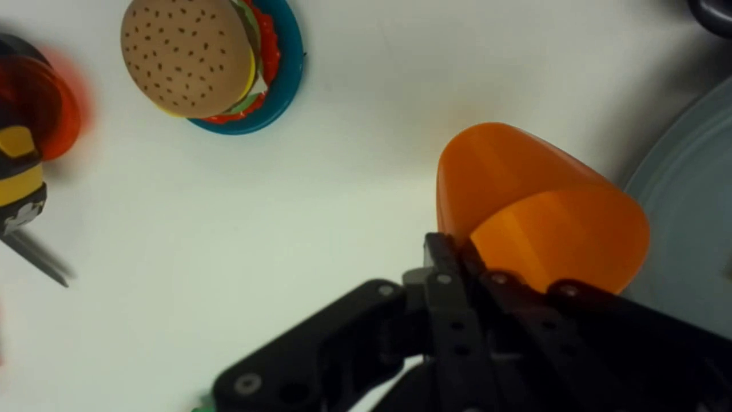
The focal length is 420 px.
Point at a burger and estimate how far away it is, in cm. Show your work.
Location: (199, 43)
Opposite edges: (124, 61), (278, 61)
Size in the image = 278 - 124 = 154 px
True size ~ 7.7 cm
Distance from the camera = focal length * true size / size in the image = 420 * 7.7 / 154 = 21.0 cm
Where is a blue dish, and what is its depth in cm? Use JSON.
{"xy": [286, 83], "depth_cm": 25.3}
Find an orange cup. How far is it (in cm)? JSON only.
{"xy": [552, 225], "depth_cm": 19.2}
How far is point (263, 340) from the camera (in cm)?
33.0
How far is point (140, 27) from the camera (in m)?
0.20
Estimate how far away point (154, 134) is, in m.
0.28
